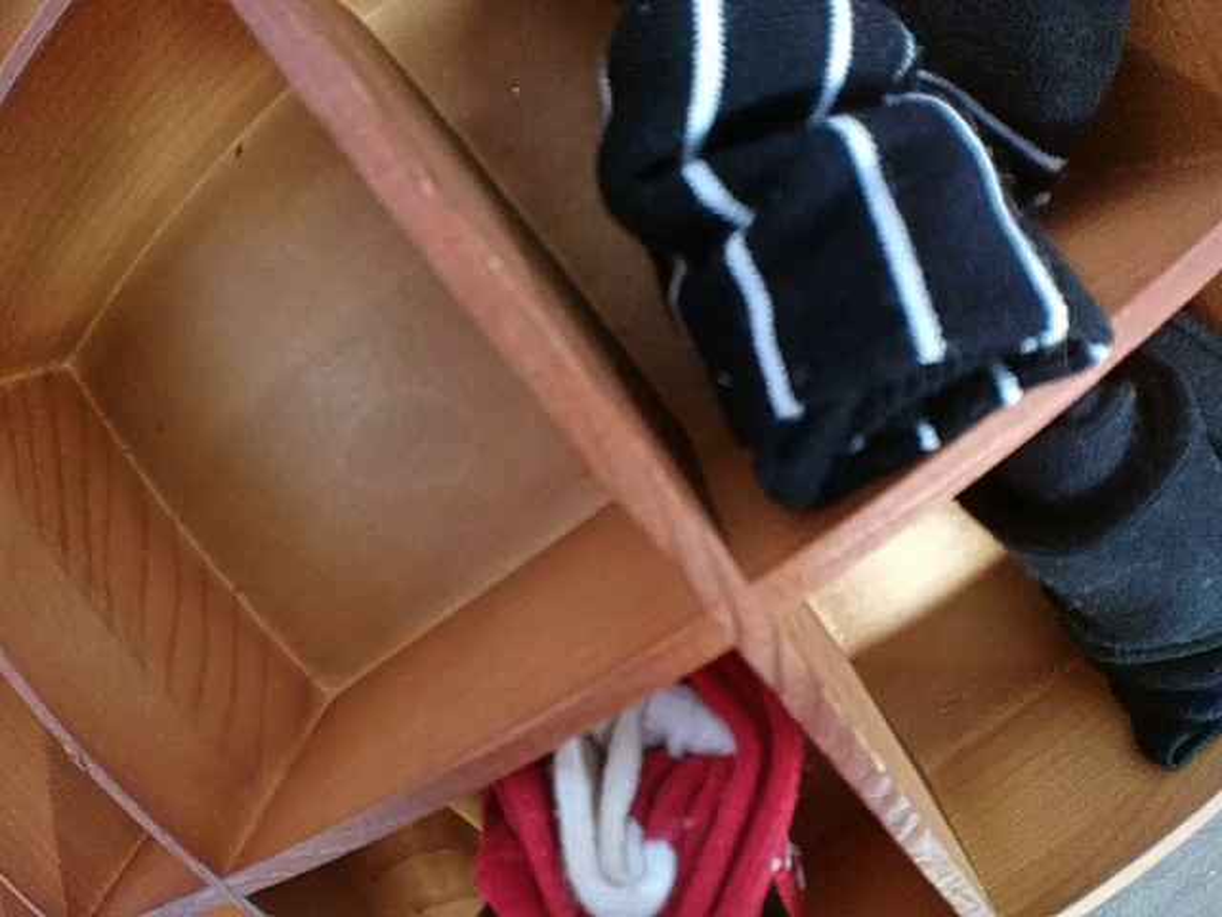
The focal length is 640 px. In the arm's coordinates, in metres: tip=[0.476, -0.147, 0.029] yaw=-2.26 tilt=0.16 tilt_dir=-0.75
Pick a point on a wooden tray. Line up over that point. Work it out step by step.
Wooden tray: at (485, 285)
Spot straight below the gripper: (634, 733)
Gap right in the image ≈ -0.010 m
Gap up in the image ≈ 0.077 m
Image right, in the arm's axes = (cos(yaw), sin(yaw)) = (cos(-2.26), sin(-2.26)) = (-0.636, -0.772)
Image up, in the arm's axes = (-sin(yaw), cos(yaw)) = (0.772, -0.636)
Move = gap right * image right + gap up * image up = -0.010 * (-0.636, -0.772) + 0.077 * (0.772, -0.636) = (0.066, -0.041) m
Target = tip + move = (0.476, -0.147) + (0.066, -0.041) = (0.542, -0.188) m
Distance to move = sqrt(0.066^2 + (-0.041)^2) = 0.078 m
Lined up to begin with (within 0.02 m)? 0.078 >= 0.02, so no
